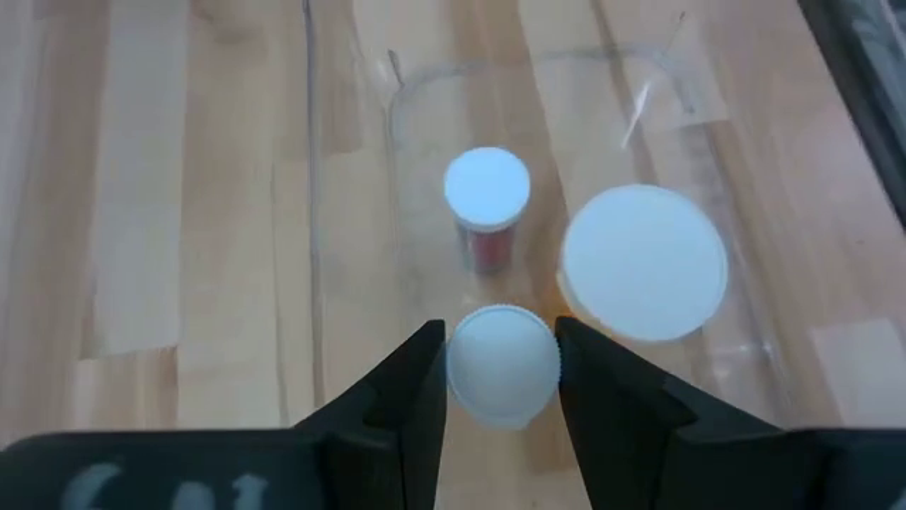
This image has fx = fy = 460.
Q1. For my lab report, what is the width of the large cap near x=644, y=262?
[A] 44 mm [B] 26 mm
A1. [A] 44 mm

Q2. Which of the white cap near x=501, y=364 and the small cap near x=487, y=187 is at the greater distance from the camera?
[A] the white cap [B] the small cap
A2. [B] the small cap

Q3. What's the as-the-crow-flies distance from the white cap near x=501, y=364 to the small cap near x=487, y=187?
[A] 60 mm [B] 102 mm [C] 173 mm [D] 36 mm
A3. [A] 60 mm

Q4. Find the depth of the large cap near x=644, y=262.
[A] 212 mm [B] 120 mm
A4. [B] 120 mm

